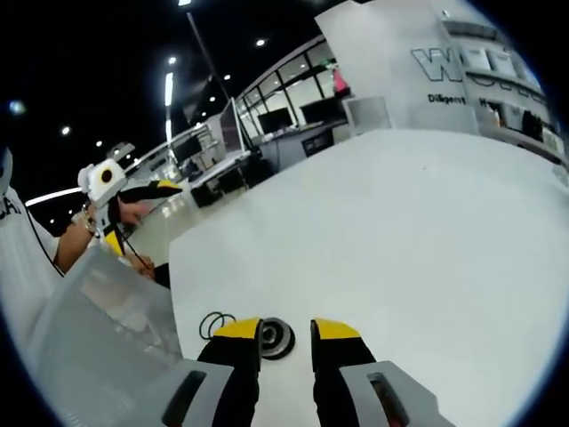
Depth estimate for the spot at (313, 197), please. 411 millimeters
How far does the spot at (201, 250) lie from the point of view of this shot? 392 millimeters
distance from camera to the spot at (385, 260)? 201 millimeters
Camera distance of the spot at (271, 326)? 162 millimeters
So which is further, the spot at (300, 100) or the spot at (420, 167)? the spot at (300, 100)
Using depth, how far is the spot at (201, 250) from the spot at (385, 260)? 366 millimeters
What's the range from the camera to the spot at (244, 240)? 358 millimeters
